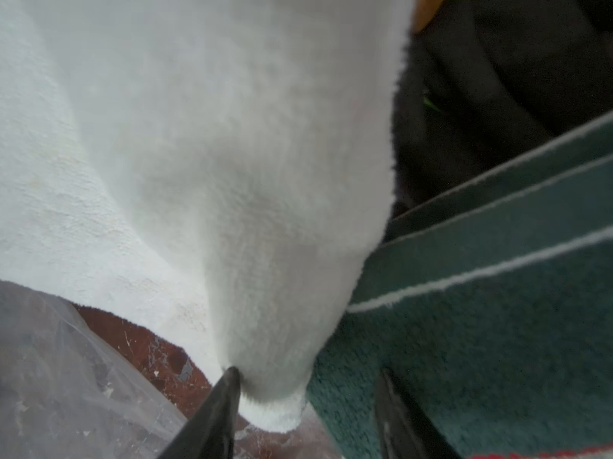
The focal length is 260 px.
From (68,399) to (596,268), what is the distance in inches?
13.40

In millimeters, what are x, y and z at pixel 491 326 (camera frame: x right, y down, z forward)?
(58, 28, 79)

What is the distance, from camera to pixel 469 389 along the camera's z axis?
8.6cm

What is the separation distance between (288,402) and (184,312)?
0.071m

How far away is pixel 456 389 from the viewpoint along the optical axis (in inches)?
3.43

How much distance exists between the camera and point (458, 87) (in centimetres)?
10.1

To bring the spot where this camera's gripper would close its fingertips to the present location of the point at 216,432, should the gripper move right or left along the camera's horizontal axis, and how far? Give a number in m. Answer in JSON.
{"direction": "left", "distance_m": 0.026}

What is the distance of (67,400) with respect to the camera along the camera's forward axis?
22.0cm

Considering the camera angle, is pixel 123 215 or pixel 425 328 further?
pixel 123 215

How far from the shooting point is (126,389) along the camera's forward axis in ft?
0.653

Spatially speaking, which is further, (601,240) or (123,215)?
(123,215)

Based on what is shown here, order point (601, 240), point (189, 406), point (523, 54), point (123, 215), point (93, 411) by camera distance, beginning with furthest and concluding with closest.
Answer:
1. point (93, 411)
2. point (189, 406)
3. point (123, 215)
4. point (523, 54)
5. point (601, 240)

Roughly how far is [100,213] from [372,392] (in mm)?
143

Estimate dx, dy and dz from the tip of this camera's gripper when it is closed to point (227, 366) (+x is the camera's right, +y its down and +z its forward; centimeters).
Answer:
(-3.2, -0.2, 0.5)

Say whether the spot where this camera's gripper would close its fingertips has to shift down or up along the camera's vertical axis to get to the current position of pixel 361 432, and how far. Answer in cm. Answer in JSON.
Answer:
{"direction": "down", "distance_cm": 2.7}

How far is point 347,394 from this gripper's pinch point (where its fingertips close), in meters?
0.020

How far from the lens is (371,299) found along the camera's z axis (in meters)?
0.089

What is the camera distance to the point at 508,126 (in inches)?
3.88

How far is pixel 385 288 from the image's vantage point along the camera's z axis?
8.7cm

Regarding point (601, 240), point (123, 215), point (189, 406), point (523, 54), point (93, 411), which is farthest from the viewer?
point (93, 411)

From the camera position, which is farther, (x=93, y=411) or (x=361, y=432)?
(x=93, y=411)

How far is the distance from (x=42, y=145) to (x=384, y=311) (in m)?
0.156

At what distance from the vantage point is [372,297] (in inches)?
3.50

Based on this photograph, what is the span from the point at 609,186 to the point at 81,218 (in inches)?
7.61

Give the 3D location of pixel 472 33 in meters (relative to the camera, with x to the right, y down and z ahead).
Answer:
(0.062, -0.068, 0.096)

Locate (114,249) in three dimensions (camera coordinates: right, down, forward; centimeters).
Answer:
(-9.7, 0.9, 13.1)

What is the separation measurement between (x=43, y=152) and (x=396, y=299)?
158mm
